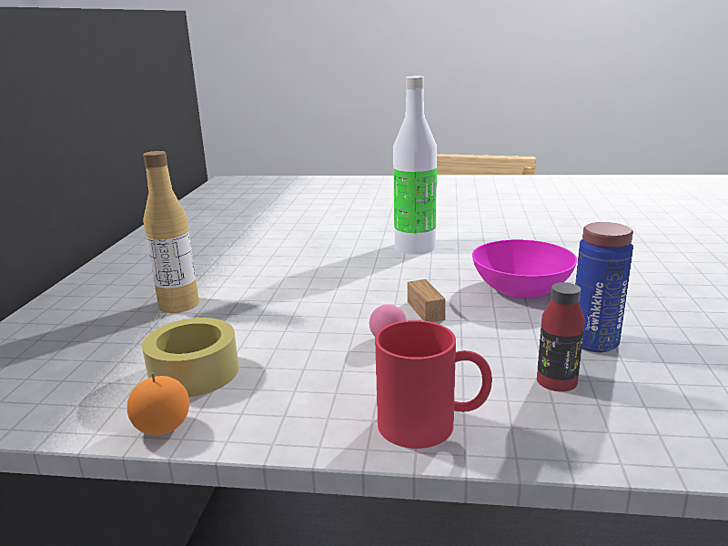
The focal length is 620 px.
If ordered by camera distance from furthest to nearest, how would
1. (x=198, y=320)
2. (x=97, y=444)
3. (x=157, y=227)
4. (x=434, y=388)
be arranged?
(x=157, y=227) → (x=198, y=320) → (x=97, y=444) → (x=434, y=388)

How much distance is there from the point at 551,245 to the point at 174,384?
619mm

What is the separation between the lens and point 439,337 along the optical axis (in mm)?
632

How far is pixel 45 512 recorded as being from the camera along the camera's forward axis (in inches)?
41.63

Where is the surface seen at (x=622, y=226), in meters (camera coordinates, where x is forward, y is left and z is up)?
(0.735, -0.309, 0.056)

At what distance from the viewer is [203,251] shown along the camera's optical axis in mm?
1155

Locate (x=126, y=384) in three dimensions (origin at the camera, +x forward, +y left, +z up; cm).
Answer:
(73.3, 28.2, -13.3)

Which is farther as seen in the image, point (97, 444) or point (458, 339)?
point (458, 339)

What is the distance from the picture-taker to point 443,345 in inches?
24.81

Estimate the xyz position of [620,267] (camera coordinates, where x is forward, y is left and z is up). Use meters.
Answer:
(0.717, -0.298, 0.007)

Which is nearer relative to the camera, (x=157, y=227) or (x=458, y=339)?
(x=458, y=339)

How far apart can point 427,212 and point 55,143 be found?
0.656 m

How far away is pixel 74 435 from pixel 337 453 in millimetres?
280

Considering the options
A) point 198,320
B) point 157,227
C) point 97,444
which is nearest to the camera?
point 97,444

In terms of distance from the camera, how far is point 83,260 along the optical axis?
1155mm

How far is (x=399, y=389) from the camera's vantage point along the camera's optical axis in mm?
585

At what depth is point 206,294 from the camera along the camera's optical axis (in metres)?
0.971

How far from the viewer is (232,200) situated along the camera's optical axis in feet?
4.861

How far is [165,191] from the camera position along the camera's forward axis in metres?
0.860

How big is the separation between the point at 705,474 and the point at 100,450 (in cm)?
57.8

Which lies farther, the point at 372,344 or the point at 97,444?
the point at 372,344

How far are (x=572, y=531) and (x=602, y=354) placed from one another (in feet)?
3.591

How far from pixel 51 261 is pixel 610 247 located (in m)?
0.895
